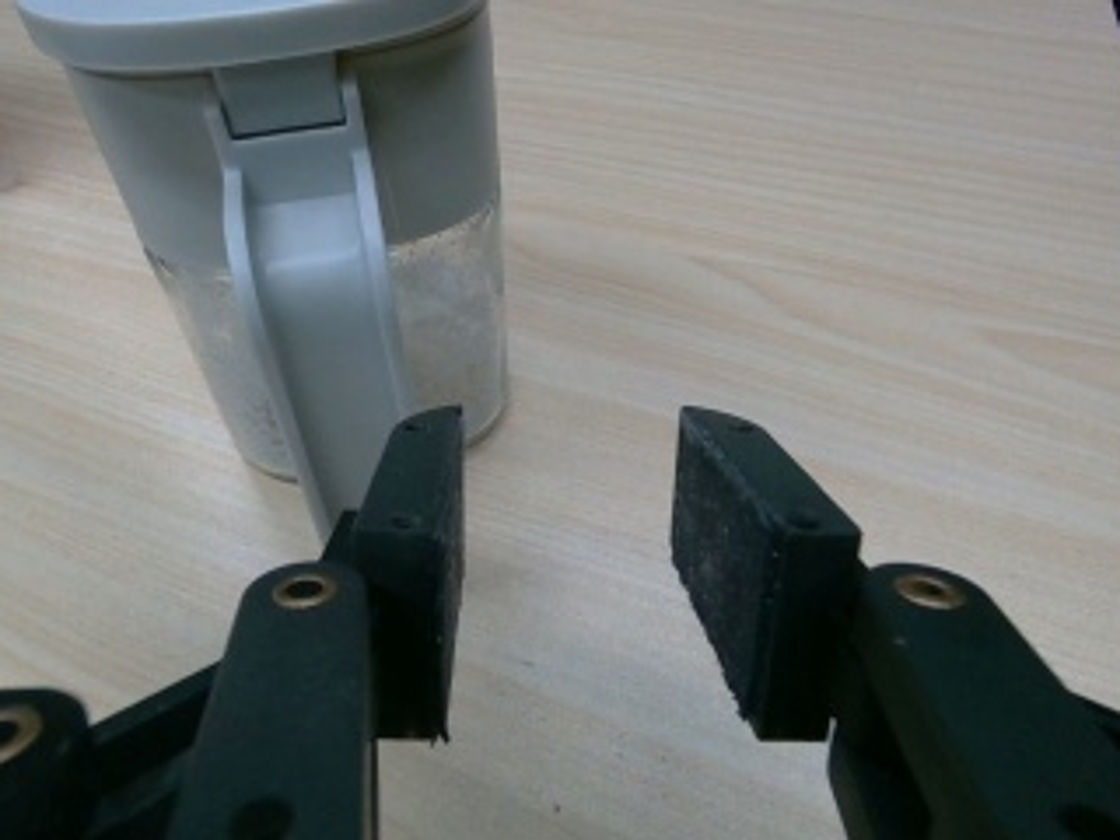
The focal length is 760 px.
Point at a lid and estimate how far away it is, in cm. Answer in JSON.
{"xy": [134, 36], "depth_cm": 9.7}
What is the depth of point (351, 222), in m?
0.114
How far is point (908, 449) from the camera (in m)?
0.192
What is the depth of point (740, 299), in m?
0.232
